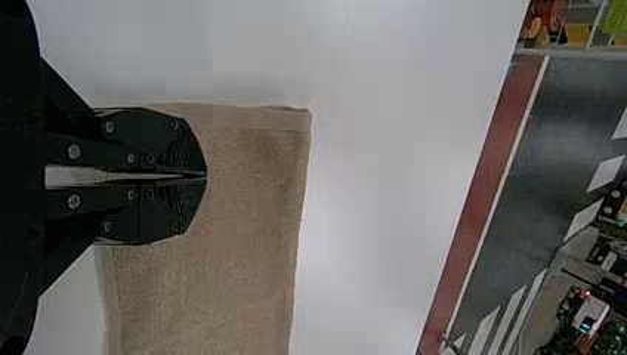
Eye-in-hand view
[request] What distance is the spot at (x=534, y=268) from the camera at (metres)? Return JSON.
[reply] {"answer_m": 4.9}
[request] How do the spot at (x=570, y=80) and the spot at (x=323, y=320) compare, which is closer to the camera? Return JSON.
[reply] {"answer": "spot at (x=323, y=320)"}
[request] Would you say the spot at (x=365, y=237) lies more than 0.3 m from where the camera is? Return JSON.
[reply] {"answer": true}
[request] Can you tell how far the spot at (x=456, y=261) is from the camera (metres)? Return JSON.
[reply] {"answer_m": 2.9}
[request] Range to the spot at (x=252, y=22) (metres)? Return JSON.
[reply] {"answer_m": 0.2}
